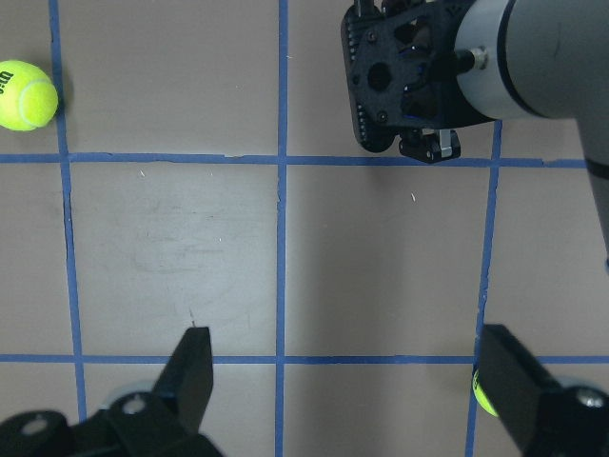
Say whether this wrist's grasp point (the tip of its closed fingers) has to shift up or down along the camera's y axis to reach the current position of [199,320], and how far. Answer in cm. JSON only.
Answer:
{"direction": "down", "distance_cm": 7.1}

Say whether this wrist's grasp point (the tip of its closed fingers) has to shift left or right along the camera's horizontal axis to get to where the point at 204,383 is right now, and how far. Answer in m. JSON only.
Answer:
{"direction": "left", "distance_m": 0.044}

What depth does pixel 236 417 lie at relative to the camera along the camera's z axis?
0.546 meters

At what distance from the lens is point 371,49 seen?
0.283m

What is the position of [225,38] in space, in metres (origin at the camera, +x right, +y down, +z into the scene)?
(-0.092, -0.199, 0.471)

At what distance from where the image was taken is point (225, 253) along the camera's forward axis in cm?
51.1

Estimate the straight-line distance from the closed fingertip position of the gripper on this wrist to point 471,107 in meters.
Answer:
0.165

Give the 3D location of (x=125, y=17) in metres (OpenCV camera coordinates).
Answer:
(-0.196, -0.219, 0.464)

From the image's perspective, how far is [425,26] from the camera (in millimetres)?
269

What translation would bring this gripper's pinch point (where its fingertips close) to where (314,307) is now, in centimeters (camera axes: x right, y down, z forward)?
(-0.9, 5.6, 36.5)

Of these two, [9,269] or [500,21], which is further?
[9,269]

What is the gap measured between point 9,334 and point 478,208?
1.854 feet

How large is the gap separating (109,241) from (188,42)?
0.236 meters

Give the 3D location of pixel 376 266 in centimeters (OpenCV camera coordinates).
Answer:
(7.4, 4.6, 51.8)

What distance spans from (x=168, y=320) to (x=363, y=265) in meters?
0.236

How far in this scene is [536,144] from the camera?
498 millimetres

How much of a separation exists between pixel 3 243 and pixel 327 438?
446 millimetres

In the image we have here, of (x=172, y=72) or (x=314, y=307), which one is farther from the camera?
(x=314, y=307)

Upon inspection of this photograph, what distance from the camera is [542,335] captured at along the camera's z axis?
1.765 ft

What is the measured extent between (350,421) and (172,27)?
0.498 metres

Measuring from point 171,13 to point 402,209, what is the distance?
325 millimetres

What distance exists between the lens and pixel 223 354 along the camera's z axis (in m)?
0.531

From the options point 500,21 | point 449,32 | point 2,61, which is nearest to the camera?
point 500,21

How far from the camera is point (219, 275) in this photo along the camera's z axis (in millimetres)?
515

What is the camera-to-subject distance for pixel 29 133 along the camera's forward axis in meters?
0.482

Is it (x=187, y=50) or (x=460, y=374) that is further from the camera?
(x=460, y=374)

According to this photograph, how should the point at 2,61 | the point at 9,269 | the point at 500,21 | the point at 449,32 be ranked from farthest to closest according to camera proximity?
1. the point at 9,269
2. the point at 2,61
3. the point at 449,32
4. the point at 500,21
